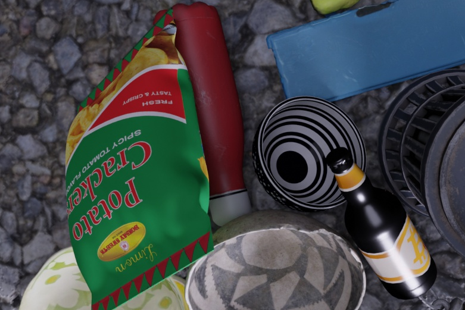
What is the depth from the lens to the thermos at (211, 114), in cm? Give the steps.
Edges: (193, 3), (237, 217)
Actual size parallel to the image plane ≈ 23.6 cm
Size in pixels = √((237 − 193)² + (217 − 3)²) = 218 px
Focal length ≈ 550 px
Distance = focal length × actual size / size in pixels = 550 × 23.6 / 218 = 59.5 cm
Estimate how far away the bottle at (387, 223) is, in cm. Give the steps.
Edges: (333, 149), (419, 296)
Actual size parallel to the image plane ≈ 16.8 cm
Size in pixels = √((419 − 333)² + (296 − 149)²) = 170 px
Distance = focal length × actual size / size in pixels = 550 × 16.8 / 170 = 54.4 cm
